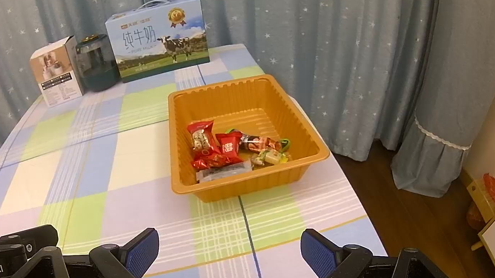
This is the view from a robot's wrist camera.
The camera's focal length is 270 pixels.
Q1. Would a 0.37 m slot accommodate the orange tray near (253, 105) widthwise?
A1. yes

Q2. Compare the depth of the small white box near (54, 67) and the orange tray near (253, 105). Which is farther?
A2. small white box

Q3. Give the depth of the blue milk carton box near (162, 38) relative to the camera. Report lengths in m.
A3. 0.683

